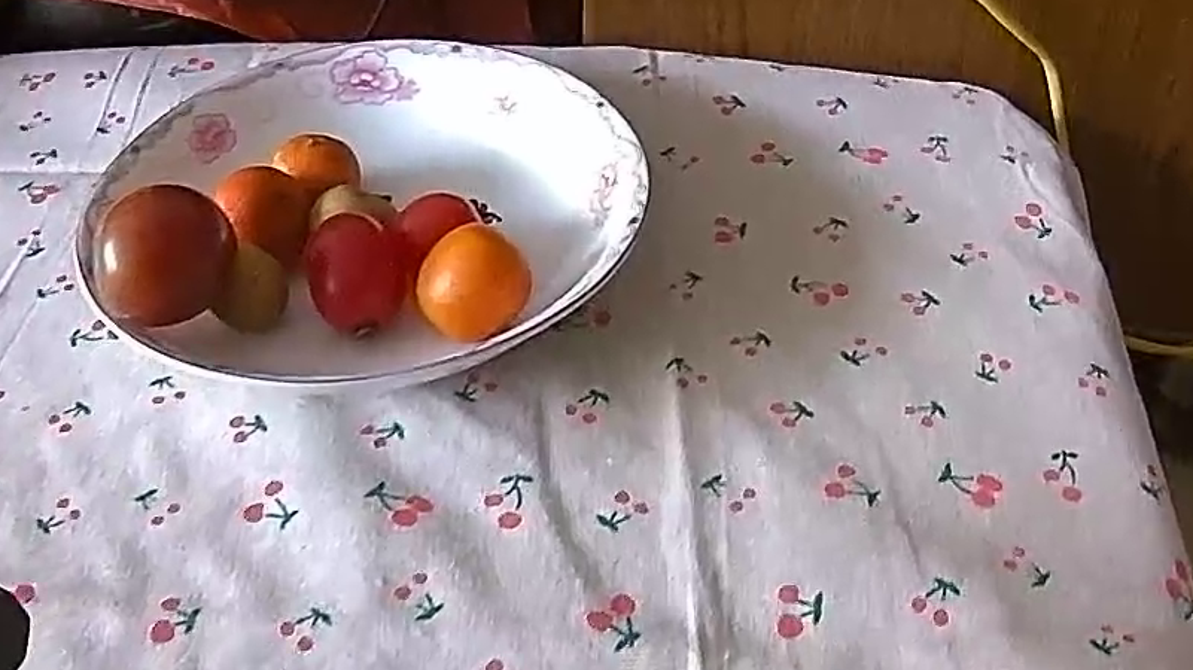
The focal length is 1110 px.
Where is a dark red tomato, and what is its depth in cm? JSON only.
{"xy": [358, 274], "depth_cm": 32.3}
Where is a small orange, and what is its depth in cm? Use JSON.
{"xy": [474, 274], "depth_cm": 31.0}
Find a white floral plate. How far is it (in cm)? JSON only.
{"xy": [499, 127], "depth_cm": 38.9}
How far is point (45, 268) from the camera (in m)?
0.385
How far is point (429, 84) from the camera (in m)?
0.401
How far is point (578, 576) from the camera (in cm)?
27.7
